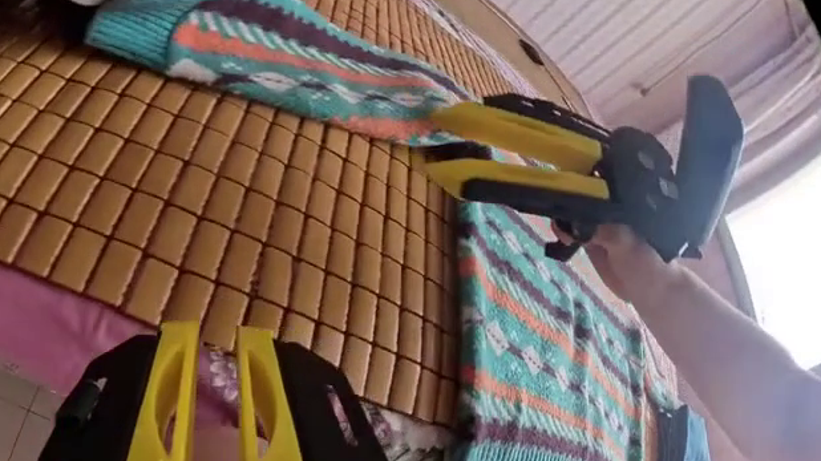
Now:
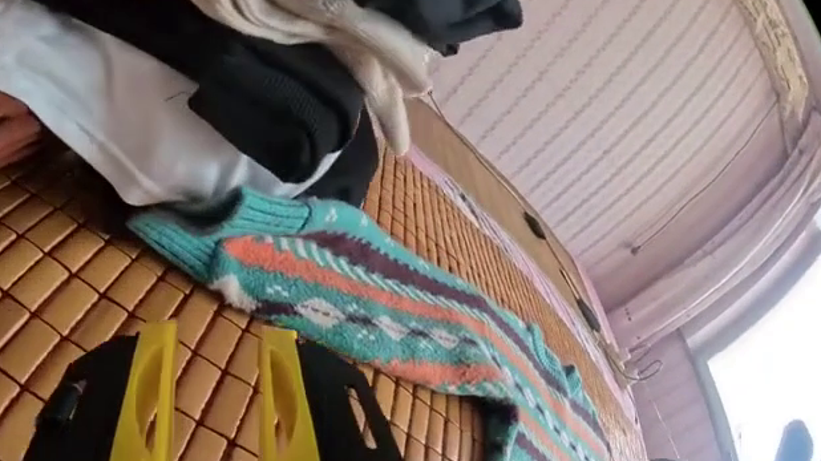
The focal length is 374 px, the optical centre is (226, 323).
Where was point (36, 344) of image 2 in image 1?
[20, 117]
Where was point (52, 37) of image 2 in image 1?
out of view
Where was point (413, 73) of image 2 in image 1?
out of view
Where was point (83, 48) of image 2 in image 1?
out of view
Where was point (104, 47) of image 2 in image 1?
out of view
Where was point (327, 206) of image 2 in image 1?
out of view
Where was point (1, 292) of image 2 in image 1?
out of view
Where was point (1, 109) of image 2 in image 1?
out of view
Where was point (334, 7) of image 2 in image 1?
out of view
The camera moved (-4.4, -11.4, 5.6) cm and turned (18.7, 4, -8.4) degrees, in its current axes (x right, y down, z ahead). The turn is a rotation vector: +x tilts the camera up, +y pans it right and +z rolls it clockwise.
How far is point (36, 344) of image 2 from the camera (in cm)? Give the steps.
Same point in image 1: (20, 117)
Lens distortion: too large to triangulate
Depth ≈ 21.6 cm
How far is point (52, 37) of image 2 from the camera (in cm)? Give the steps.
Same point in image 1: out of view, so can't triangulate
Depth ≈ 16.6 cm
